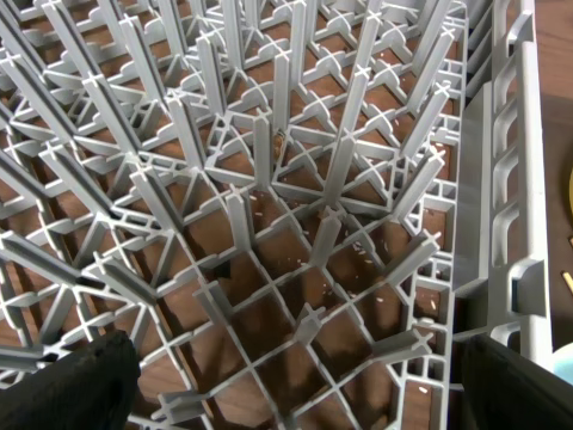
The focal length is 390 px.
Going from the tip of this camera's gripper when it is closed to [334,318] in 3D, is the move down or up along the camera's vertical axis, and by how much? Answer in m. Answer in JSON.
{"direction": "down", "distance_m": 0.039}

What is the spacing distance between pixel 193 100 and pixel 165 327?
0.626 ft

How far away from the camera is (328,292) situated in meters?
0.278

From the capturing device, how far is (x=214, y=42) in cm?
26.5

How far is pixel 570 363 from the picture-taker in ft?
0.730

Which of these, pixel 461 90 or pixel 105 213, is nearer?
pixel 105 213

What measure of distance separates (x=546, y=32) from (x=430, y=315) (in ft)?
1.149

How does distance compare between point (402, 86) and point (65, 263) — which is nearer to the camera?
point (65, 263)

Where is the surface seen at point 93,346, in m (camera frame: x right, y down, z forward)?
(-0.041, 0.028, 0.083)

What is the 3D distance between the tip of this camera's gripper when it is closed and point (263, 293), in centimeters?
17.1

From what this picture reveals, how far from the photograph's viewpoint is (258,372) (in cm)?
25.6

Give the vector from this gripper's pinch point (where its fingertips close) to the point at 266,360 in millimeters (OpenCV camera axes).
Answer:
(-15, 62, 163)

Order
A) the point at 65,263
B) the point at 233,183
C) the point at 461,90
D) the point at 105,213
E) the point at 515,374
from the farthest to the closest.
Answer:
the point at 461,90
the point at 233,183
the point at 105,213
the point at 65,263
the point at 515,374

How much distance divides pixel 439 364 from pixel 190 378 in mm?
164

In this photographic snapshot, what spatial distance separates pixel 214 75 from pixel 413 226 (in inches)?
7.43

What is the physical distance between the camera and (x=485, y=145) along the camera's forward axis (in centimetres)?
27.7

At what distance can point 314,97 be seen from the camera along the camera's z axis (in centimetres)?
32.9

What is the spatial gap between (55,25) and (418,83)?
0.914ft

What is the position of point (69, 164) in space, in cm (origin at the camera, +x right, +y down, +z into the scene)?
(-12.8, -3.0, 23.3)

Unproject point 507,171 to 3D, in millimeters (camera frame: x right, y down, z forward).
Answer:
(148, -29, 253)

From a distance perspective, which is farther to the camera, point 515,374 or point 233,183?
point 233,183

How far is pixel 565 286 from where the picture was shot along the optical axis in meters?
0.284

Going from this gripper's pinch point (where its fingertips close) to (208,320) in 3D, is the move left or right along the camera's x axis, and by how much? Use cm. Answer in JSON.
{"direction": "left", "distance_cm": 5.6}

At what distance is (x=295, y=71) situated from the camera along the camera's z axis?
0.339m

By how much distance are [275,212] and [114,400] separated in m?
0.223

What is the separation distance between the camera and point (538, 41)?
1.320 ft

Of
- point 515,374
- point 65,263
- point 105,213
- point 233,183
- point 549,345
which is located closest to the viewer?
point 515,374
